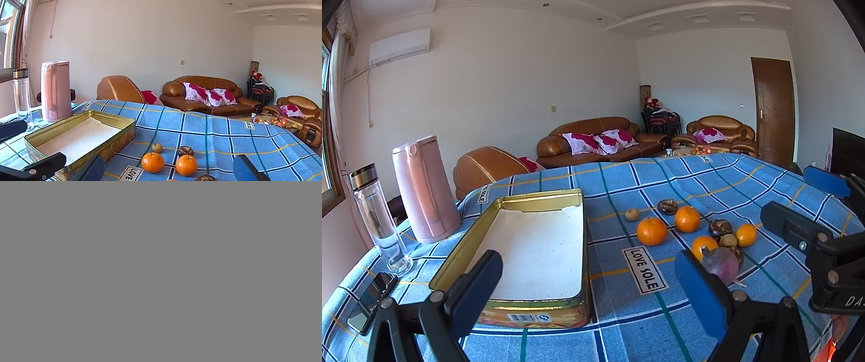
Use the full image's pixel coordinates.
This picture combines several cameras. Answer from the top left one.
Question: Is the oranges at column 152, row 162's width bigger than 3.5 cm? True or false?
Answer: true

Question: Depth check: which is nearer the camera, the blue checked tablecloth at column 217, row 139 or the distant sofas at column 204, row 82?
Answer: Going with the blue checked tablecloth.

